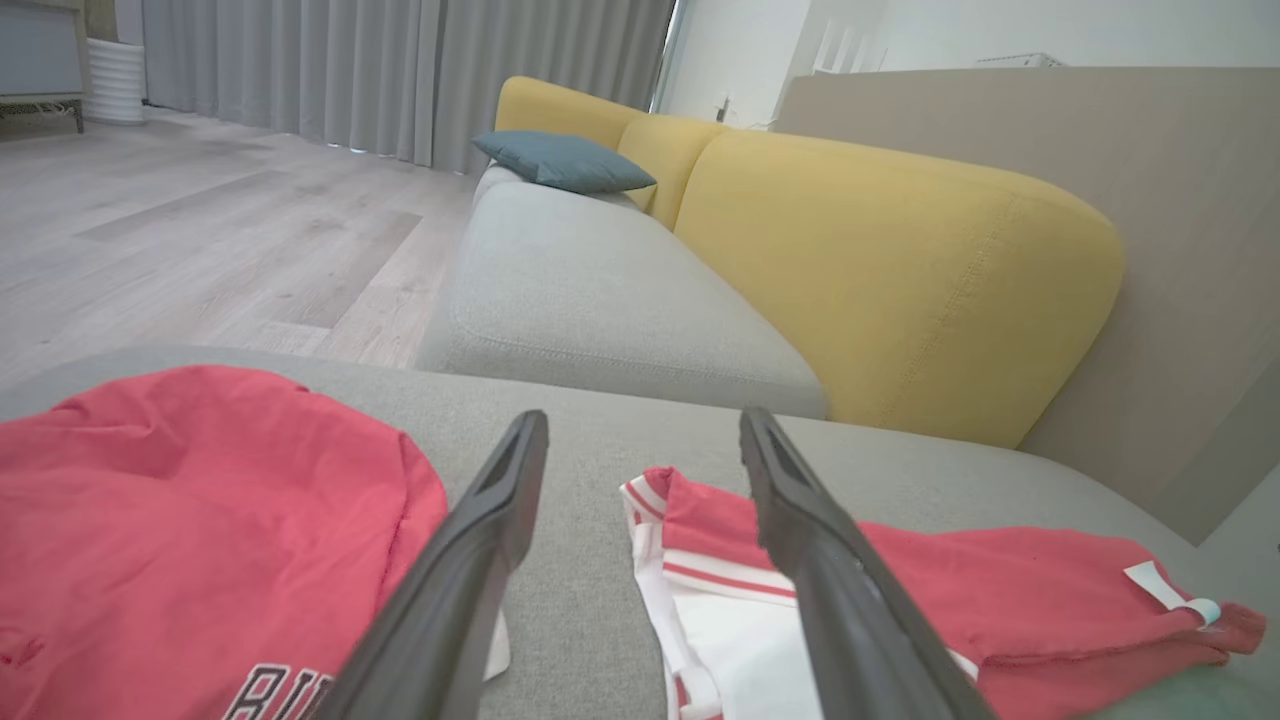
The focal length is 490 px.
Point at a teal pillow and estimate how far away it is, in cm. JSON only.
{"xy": [571, 163], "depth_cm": 155.3}
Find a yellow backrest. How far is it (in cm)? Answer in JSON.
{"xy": [926, 266], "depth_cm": 63.9}
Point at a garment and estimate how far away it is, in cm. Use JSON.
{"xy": [1064, 621], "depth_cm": 26.9}
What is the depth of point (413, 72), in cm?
297.3
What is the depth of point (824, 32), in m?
1.596
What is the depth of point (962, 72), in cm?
99.9
